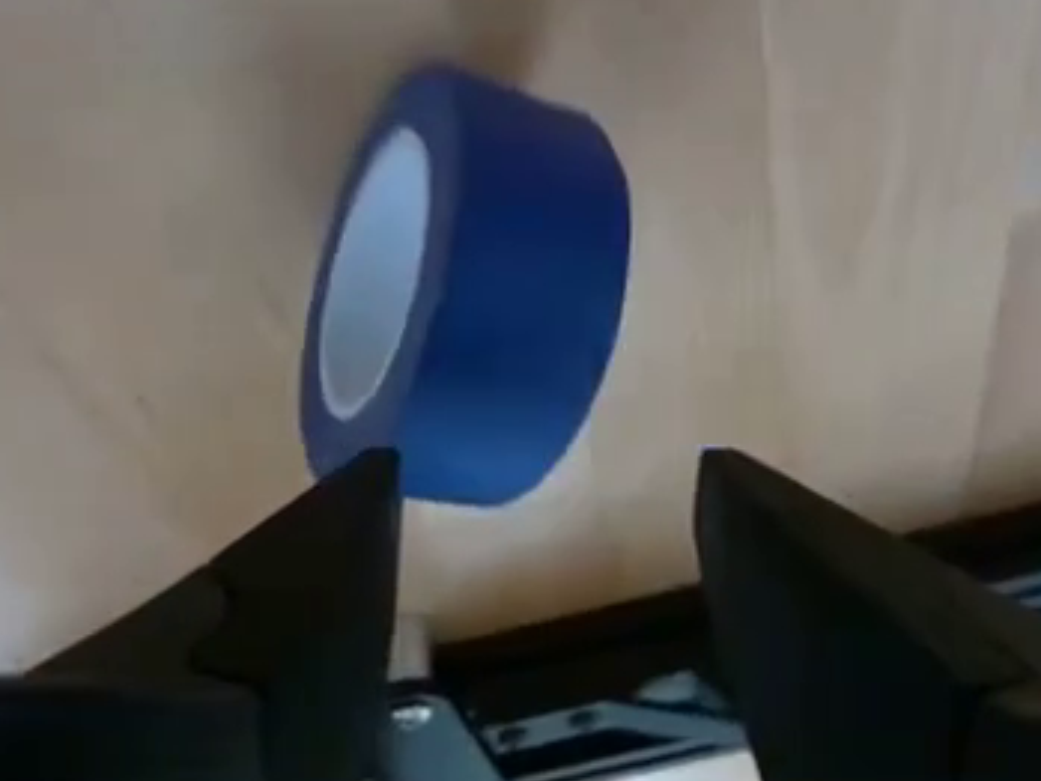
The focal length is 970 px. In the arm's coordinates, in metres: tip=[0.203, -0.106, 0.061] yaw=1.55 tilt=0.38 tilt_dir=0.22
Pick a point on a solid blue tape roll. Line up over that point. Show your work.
Solid blue tape roll: at (469, 284)
Where the gripper would land: (529, 414)
Offset right in the picture ≈ -0.007 m
Offset up in the picture ≈ 0.016 m
Picture right, in the arm's axes = (cos(yaw), sin(yaw)) = (cos(1.55), sin(1.55)) = (0.021, 1.000)
Picture up, in the arm's axes = (-sin(yaw), cos(yaw)) = (-1.000, 0.021)
Move = offset right · picture right + offset up · picture up = -0.007 · (0.021, 1.000) + 0.016 · (-1.000, 0.021) = (-0.016, -0.007) m
Goal = tip + move = (0.203, -0.106) + (-0.016, -0.007) = (0.187, -0.113) m
Distance to move = √((-0.016)² + (-0.007)²) = 0.017 m
Lined up before the move (within 0.02 m)? 0.017 < 0.02, so yes
